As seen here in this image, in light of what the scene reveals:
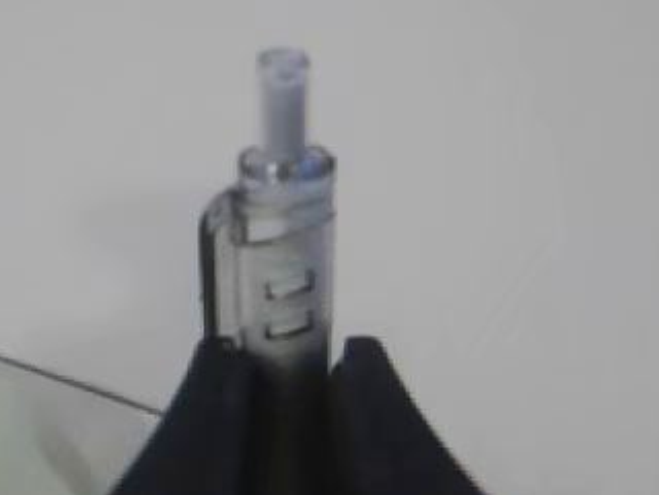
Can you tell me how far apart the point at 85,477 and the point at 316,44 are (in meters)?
0.32

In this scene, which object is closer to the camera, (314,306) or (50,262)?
(314,306)

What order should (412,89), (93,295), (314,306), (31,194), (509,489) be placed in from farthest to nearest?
(412,89), (31,194), (93,295), (509,489), (314,306)

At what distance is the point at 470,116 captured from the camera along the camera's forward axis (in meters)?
0.63

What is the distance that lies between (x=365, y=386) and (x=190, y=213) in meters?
0.49

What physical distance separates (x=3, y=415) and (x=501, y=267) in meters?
0.27

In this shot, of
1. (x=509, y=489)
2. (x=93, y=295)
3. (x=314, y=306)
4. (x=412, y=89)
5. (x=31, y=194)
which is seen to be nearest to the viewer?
(x=314, y=306)

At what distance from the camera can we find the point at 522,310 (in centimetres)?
55.2

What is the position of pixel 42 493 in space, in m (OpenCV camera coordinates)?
(-0.121, 0.103, 0.434)

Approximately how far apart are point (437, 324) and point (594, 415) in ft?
0.29

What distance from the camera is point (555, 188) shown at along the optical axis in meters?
0.60

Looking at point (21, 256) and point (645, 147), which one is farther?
point (645, 147)

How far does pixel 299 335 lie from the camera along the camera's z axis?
0.11 m

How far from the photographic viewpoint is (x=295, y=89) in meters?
0.11

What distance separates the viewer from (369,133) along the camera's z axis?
0.62 meters

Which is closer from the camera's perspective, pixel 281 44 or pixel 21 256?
pixel 21 256

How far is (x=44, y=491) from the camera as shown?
0.43m

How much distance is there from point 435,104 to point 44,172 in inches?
9.70

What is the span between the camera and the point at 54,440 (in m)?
0.50

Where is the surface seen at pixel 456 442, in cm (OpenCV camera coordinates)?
(6.1, 9.4, 50.7)

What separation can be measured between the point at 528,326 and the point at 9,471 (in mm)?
269

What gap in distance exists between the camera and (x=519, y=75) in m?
0.66

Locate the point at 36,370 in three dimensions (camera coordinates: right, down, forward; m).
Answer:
(-0.151, 0.063, 0.524)
